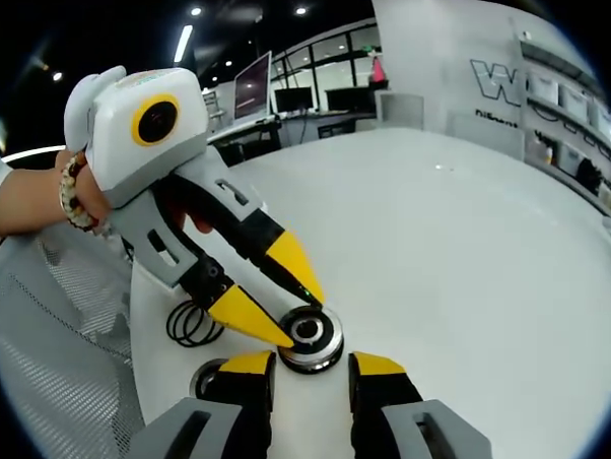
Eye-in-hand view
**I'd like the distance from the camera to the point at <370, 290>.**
Somewhere near 15.8 cm.

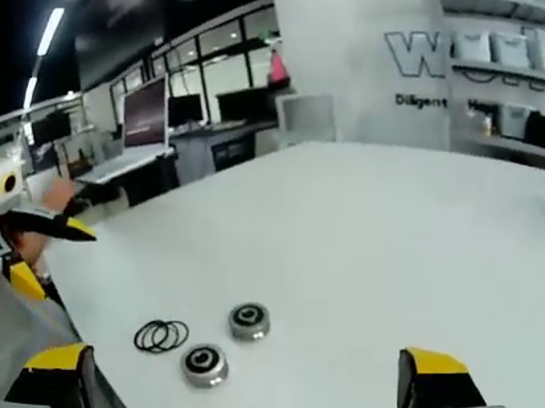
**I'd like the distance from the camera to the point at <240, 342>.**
Somewhere near 25.2 cm.

